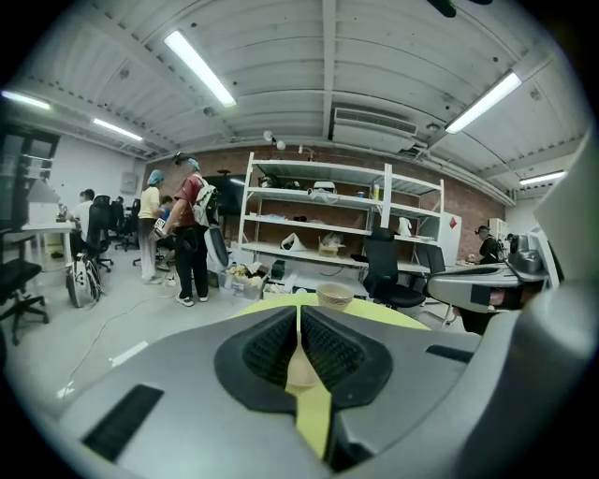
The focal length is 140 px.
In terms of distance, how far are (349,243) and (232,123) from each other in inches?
133.06

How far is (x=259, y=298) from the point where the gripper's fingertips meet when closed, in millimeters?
1817

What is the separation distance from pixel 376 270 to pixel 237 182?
8.107 ft

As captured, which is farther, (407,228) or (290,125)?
(290,125)

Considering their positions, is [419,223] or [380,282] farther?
[419,223]

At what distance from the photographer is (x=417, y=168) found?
2.294m

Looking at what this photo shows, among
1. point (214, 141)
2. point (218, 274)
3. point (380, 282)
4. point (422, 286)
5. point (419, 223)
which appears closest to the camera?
point (380, 282)

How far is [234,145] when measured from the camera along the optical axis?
8.588ft

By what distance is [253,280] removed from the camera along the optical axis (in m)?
1.703

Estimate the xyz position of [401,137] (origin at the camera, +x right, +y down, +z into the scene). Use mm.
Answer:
(1700, -1623, 1753)

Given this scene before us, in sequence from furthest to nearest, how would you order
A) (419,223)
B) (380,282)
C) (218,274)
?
(419,223), (218,274), (380,282)

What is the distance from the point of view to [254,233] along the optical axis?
8.693 feet

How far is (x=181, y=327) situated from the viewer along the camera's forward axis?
3.104ft

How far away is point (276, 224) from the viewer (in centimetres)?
262.8

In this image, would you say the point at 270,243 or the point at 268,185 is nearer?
the point at 268,185

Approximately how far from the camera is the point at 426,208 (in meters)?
2.296

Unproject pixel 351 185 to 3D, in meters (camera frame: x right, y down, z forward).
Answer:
(0.966, -0.912, 2.443)

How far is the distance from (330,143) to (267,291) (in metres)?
2.708

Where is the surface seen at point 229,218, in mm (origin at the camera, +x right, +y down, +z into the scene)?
(-1390, -341, 2695)

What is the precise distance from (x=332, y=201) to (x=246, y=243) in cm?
145.1

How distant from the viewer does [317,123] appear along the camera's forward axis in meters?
2.260

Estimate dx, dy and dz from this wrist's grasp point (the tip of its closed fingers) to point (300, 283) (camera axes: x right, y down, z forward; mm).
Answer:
(24, 650, 1918)

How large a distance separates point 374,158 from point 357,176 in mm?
858

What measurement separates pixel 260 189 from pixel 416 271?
2.636 m

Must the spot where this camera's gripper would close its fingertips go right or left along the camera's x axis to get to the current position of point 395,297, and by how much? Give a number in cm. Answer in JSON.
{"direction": "right", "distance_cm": 88.5}

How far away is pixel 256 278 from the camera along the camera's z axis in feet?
5.687

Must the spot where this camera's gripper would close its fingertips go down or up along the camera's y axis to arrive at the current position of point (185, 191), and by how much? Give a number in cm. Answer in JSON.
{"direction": "up", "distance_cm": 46.2}
